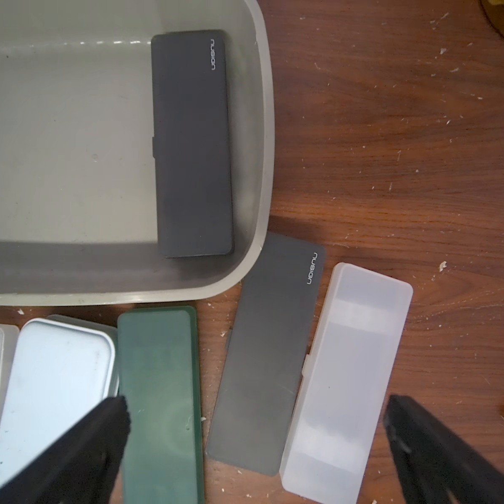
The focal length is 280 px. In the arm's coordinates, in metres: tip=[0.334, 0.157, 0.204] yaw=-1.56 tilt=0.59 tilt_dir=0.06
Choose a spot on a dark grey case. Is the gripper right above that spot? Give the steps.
Dark grey case: pixel (270, 333)
Where the gripper would land: (249, 337)
Error right in the picture ≈ 0.019 m
Error up in the picture ≈ 0.004 m
Picture right, in the arm's axes = (cos(yaw), sin(yaw)) = (cos(-1.56), sin(-1.56)) = (0.011, -1.000)
Picture up, in the arm's axes = (-sin(yaw), cos(yaw)) = (1.000, 0.011)
Move = error right · picture right + error up · picture up = 0.019 · (0.011, -1.000) + 0.004 · (1.000, 0.011) = (0.004, -0.019) m
Target = tip + move = (0.334, 0.157) + (0.004, -0.019) = (0.338, 0.138) m
Distance to move = √(0.004² + (-0.019)²) = 0.019 m
Lined up (within 0.02 m)? 0.019 < 0.02, so yes
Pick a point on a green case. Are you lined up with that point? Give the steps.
Green case: pixel (158, 340)
Where the gripper would land: (249, 337)
Error right in the picture ≈ -0.082 m
Error up in the picture ≈ -0.003 m
Picture right, in the arm's axes = (cos(yaw), sin(yaw)) = (cos(-1.56), sin(-1.56)) = (0.011, -1.000)
Picture up, in the arm's axes = (-sin(yaw), cos(yaw)) = (1.000, 0.011)
Move = error right · picture right + error up · picture up = -0.082 · (0.011, -1.000) + (-0.003) · (1.000, 0.011) = (-0.004, 0.082) m
Target = tip + move = (0.334, 0.157) + (-0.004, 0.082) = (0.330, 0.239) m
Distance to move = √((-0.004)² + 0.082²) = 0.082 m
Lined up (within 0.02 m)? 0.082 ≥ 0.02, so no
